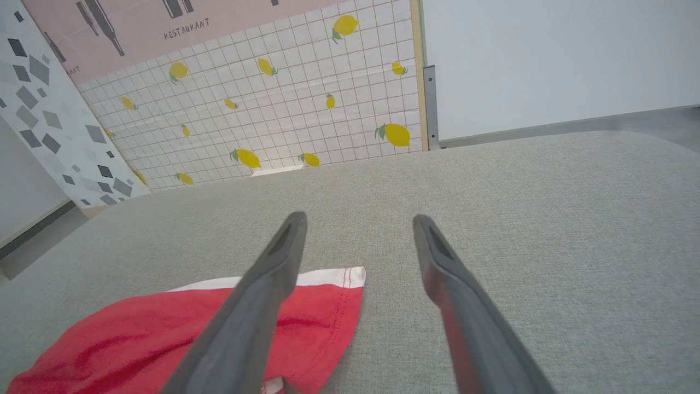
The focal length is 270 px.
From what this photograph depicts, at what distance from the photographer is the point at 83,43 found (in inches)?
34.71

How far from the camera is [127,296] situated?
298mm

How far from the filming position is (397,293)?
225mm

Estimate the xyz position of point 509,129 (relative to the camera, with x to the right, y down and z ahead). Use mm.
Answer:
(596, -246, 1002)

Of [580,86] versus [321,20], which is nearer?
[321,20]

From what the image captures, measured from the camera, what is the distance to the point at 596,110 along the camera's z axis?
921 mm

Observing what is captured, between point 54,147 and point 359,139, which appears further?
point 54,147

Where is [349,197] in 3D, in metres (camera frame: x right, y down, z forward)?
(0.000, 0.003, 0.362)

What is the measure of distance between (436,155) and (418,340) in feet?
0.990

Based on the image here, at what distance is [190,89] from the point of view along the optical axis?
0.932 metres

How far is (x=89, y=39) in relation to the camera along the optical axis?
2.855ft

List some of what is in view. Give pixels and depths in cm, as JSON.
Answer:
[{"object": "garment", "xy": [323, 323], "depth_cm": 20.9}, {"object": "lemon-patterned tiled panel", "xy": [273, 109], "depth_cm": 93.5}]

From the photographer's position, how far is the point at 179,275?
306mm

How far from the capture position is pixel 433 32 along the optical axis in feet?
2.793

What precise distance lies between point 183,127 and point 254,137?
11.13 inches

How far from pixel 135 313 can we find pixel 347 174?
0.304 m

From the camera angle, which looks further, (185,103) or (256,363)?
(185,103)

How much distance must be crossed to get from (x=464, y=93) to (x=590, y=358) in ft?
3.119
